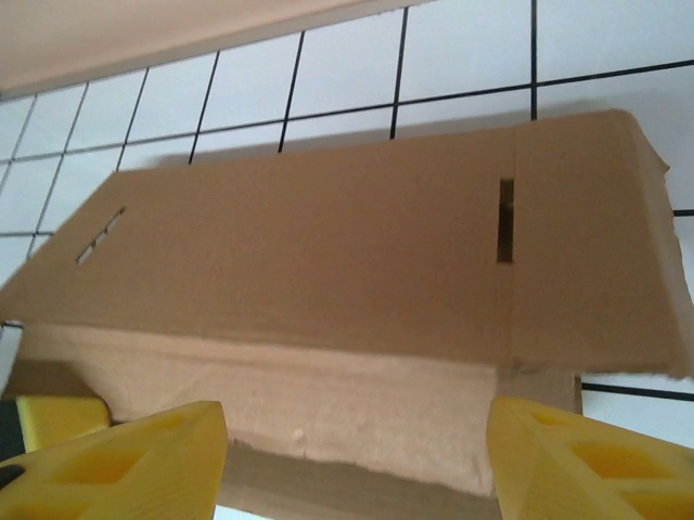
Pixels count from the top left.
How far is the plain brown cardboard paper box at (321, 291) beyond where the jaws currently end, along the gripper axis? 4.5in.
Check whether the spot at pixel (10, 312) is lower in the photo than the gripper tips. No.
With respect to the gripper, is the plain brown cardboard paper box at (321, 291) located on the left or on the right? Left.
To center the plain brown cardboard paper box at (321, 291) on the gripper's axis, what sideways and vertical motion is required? Left 0.6in, then down 1.3in.
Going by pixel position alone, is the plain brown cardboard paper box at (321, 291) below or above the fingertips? Above.
